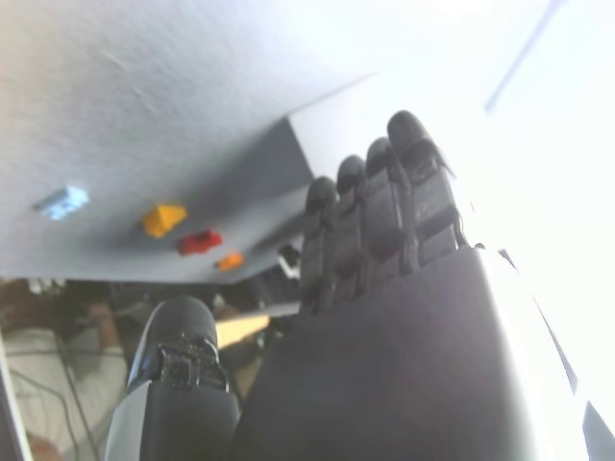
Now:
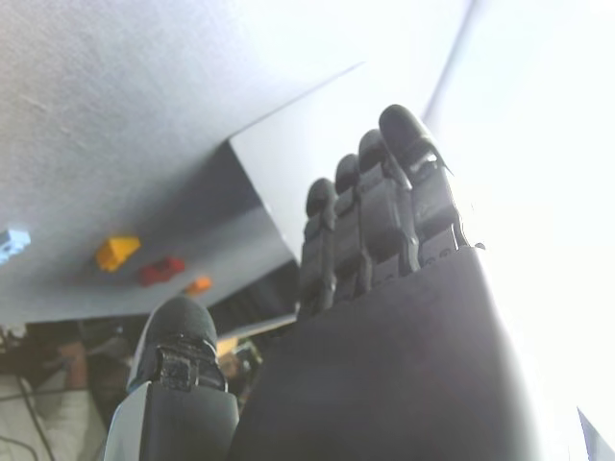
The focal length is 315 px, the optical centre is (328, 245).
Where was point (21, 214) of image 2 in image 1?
[82, 172]
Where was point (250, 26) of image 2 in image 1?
out of view
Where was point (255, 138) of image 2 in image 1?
[315, 116]
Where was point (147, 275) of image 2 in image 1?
[187, 245]
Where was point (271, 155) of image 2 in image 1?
[330, 135]
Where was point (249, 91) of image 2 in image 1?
[317, 66]
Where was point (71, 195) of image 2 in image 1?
[131, 158]
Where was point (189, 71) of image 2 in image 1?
[264, 39]
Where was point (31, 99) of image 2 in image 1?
[109, 54]
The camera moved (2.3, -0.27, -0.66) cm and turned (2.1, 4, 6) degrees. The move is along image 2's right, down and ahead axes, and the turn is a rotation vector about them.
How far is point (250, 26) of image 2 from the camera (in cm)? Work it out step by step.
Same point in image 1: out of view, so can't triangulate
Depth by eye ≈ 19.1 cm
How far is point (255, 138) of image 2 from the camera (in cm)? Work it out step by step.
Same point in image 1: (315, 116)
Lens distortion: small
With the camera's turn undone = (315, 116) rotated by (-2.1, -4, -6) degrees = (280, 132)
Parallax in x = 280 − 255 = 25 px
Pixels from centre = 280 − 328 = -48 px
Depth = (focal length × move right − pixels from centre × move ahead) / parallax = (315 × 2.3 − (-48) × (-0.66)) / 25 = (724.5 − 31.68) / 25 = 692.82 / 25 = 27.7 cm
